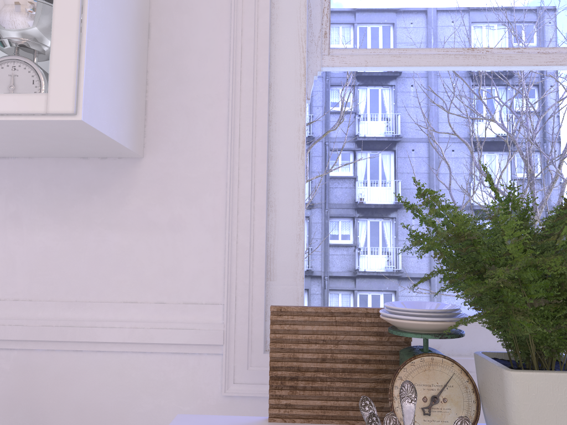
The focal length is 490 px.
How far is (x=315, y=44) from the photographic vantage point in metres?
1.54

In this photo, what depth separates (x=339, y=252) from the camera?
15.3 ft

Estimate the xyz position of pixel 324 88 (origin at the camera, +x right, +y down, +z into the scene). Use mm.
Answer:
(405, -1220, 4820)

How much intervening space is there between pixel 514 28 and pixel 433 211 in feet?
3.55

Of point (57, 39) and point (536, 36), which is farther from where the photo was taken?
point (536, 36)

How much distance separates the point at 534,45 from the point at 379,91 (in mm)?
3335

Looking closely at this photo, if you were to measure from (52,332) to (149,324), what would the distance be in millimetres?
270

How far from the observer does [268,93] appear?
141 cm

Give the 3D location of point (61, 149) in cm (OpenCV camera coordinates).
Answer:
(-59, -17, 130)

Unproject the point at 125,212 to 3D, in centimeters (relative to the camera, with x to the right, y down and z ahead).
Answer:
(-45, 0, 139)

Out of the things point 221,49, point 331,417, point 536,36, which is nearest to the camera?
point 331,417

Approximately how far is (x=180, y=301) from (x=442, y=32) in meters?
1.14

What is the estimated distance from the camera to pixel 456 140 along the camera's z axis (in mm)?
4712

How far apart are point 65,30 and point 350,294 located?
3.93m

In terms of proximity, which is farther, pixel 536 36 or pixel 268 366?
pixel 536 36

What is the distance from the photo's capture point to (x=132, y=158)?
1.40 m

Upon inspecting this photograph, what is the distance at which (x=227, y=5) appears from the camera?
1.43 m

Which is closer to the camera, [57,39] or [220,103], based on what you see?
[57,39]

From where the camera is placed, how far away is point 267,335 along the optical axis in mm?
1373

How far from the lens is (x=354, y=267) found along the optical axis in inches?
183

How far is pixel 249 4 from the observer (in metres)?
1.42

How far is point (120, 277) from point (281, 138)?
1.97 ft

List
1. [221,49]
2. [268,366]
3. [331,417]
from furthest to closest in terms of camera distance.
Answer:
1. [221,49]
2. [268,366]
3. [331,417]
